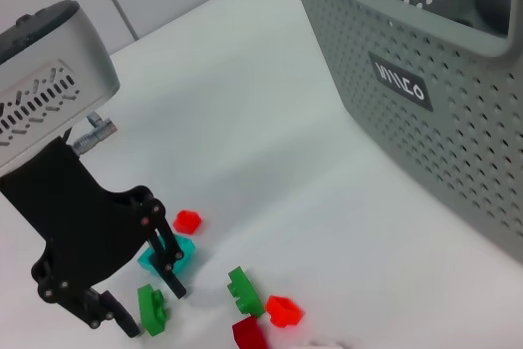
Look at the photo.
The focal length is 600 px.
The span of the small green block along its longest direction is 33 millimetres.
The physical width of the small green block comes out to 17 millimetres.
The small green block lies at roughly 394 millimetres from the camera.
